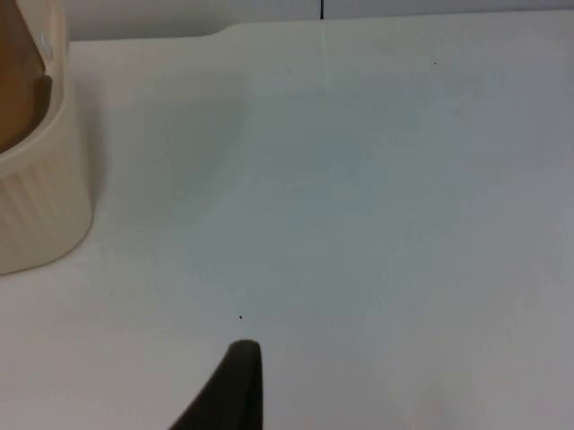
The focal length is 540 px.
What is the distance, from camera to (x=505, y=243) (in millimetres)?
482

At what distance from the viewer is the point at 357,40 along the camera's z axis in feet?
2.28

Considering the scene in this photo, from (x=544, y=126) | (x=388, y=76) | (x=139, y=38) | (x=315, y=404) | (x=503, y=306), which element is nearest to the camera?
(x=315, y=404)

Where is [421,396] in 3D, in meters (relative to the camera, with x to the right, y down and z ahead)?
(0.097, 0.119, 0.393)

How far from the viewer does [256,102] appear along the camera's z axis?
61.8 centimetres

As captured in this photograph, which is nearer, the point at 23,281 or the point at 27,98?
the point at 27,98

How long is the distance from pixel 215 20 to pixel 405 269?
44.5 centimetres

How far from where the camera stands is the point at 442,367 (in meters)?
0.41

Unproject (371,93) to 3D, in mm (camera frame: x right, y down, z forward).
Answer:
(97, -156, 624)

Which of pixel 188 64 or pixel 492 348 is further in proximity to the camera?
pixel 188 64

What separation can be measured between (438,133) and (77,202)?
0.36 metres

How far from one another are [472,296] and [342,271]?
0.349 ft

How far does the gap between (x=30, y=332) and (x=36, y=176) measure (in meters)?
0.12

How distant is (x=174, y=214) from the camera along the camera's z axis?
0.51 meters

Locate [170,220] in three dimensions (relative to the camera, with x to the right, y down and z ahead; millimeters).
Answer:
(-106, -9, 505)

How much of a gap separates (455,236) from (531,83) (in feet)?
0.85

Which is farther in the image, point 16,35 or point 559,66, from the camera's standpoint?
point 559,66

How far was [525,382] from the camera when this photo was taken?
15.73 inches

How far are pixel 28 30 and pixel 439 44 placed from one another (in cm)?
47.9

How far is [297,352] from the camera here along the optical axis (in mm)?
416

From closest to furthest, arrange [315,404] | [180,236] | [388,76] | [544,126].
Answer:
[315,404] → [180,236] → [544,126] → [388,76]

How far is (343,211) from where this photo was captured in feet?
1.67

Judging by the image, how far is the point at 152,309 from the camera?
17.45 inches
